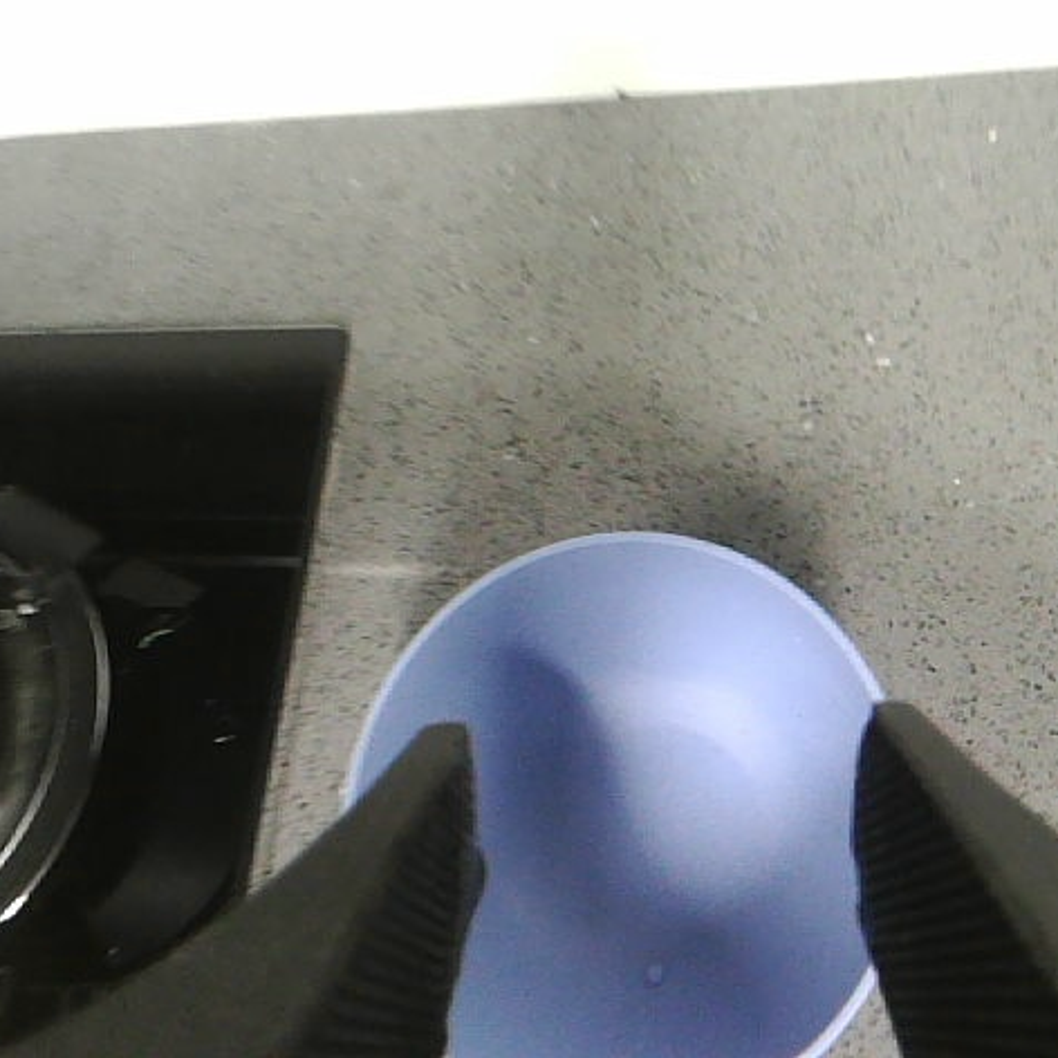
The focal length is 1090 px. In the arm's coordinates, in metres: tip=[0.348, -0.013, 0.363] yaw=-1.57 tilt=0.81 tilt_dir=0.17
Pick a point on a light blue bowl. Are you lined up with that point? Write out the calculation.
Light blue bowl: pixel (664, 709)
Going straight down, the gripper lands at: (809, 922)
Offset right in the picture ≈ -0.043 m
Offset up in the picture ≈ 0.067 m
Picture right, in the arm's axes = (cos(yaw), sin(yaw)) = (cos(-1.57), sin(-1.57)) = (0.001, -1.000)
Picture up, in the arm's axes = (-sin(yaw), cos(yaw)) = (1.000, 0.001)
Move = offset right × picture right + offset up × picture up = -0.043 × (0.001, -1.000) + 0.067 × (1.000, 0.001) = (0.067, 0.043) m
Target = tip + move = (0.348, -0.013) + (0.067, 0.043) = (0.415, 0.030) m
Length of the move = √(0.067² + 0.043²) = 0.080 m
Lined up (within 0.02 m)? 0.080 ≥ 0.02, so no
